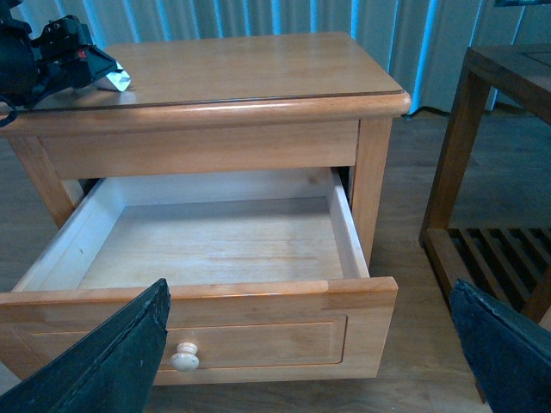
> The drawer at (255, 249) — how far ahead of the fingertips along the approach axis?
~0.30 meters
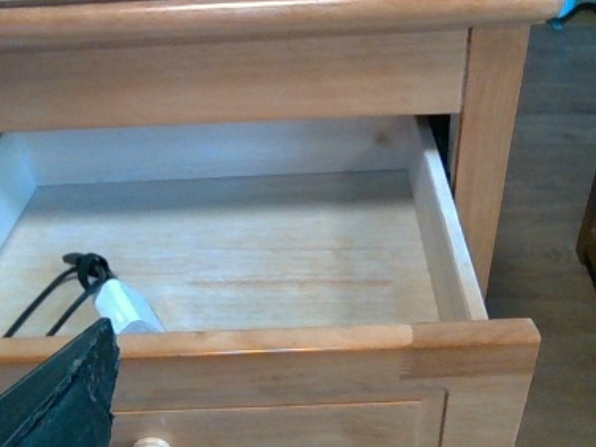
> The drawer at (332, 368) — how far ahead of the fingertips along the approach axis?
~0.13 meters
